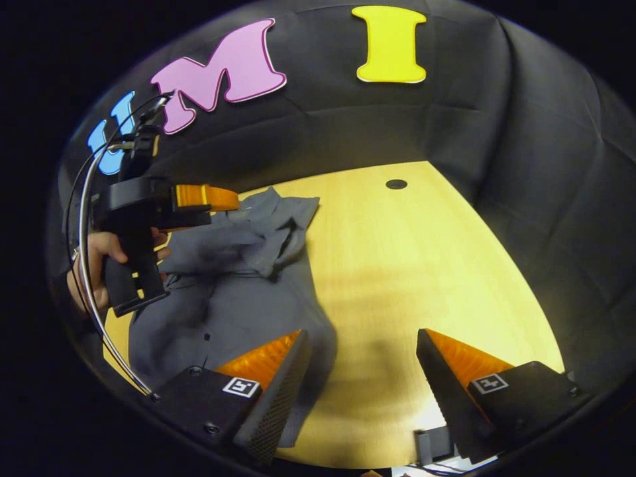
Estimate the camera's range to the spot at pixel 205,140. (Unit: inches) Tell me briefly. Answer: The spot at pixel 205,140 is at a depth of 18.5 in.
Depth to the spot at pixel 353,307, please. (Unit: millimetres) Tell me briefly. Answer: The spot at pixel 353,307 lies at roughly 278 mm from the camera.
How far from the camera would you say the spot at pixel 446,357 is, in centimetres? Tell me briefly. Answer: The camera sees the spot at pixel 446,357 at a depth of 8.3 cm.
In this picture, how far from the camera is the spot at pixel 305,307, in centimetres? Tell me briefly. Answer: The range from the camera to the spot at pixel 305,307 is 28.9 cm.
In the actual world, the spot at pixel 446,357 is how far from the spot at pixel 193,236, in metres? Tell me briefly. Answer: distance from the spot at pixel 446,357 to the spot at pixel 193,236 is roughly 0.560 m
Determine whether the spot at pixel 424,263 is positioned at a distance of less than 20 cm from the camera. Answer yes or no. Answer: no
